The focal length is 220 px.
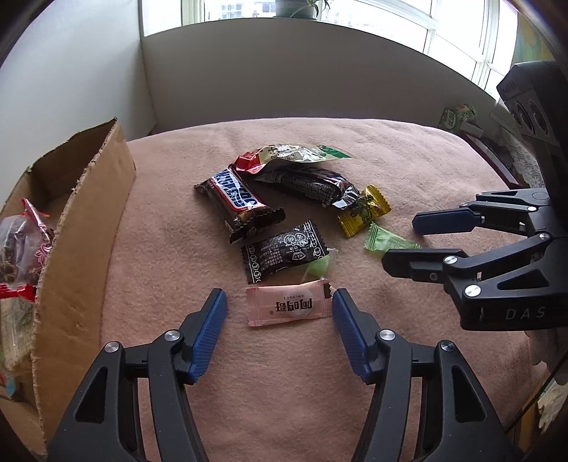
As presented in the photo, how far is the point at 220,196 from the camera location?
0.144 m

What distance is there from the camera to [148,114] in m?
0.503

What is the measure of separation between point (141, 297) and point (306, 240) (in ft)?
0.369

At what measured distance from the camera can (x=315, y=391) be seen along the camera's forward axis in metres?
0.092

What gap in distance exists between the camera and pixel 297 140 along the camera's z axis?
0.224m

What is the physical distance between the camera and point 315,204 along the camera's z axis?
16.7cm

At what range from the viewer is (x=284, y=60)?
18.93 inches

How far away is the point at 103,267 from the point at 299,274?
5.38 inches

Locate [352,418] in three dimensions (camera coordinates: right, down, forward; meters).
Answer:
(0.038, 0.096, 0.081)

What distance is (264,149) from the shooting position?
0.517ft

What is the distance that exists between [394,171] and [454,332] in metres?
0.165

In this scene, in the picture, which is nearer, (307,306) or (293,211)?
(307,306)

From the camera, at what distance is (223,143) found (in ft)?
0.707

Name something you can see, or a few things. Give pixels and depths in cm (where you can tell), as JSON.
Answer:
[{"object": "cardboard box", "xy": [85, 198]}, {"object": "wide window", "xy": [443, 21]}, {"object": "grey partition", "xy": [284, 71], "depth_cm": 50.7}]

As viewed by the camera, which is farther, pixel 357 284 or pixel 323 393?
pixel 357 284

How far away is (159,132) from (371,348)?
78.7cm

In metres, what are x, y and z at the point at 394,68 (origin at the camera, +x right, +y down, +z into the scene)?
(0.384, -0.561, 0.494)
